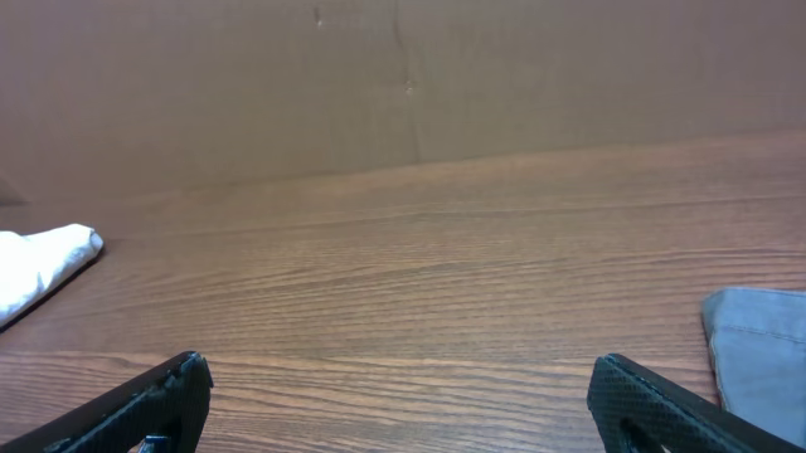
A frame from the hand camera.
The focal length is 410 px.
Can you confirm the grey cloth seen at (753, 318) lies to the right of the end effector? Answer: Yes.
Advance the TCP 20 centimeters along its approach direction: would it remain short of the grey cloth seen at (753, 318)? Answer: No.
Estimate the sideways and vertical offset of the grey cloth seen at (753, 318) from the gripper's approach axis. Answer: 22.9 centimeters right, 9.3 centimeters down.
